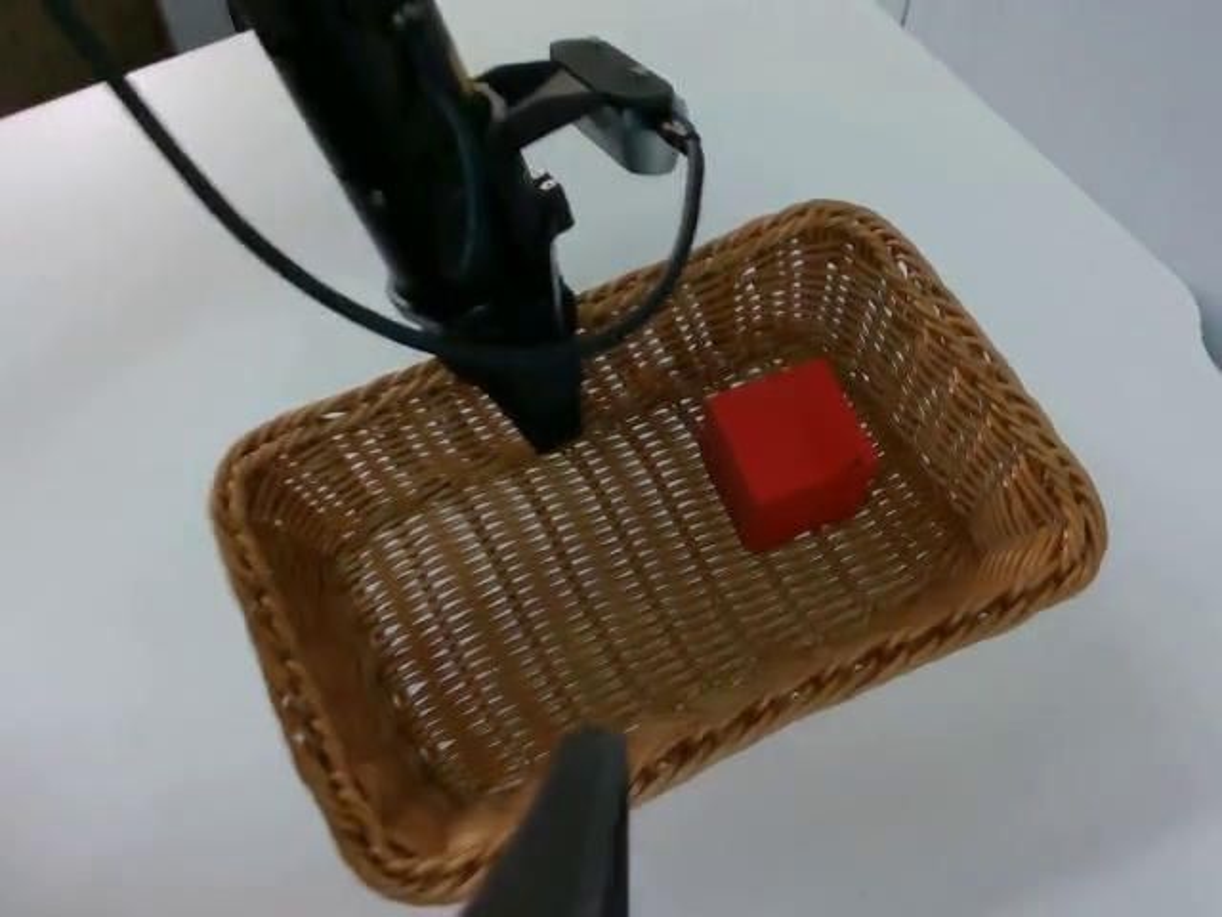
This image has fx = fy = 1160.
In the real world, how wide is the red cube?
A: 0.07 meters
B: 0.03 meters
A
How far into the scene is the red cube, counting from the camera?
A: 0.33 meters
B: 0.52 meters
B
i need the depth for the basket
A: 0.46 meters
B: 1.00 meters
A
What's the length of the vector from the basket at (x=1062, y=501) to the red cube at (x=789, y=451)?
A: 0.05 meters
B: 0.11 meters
B
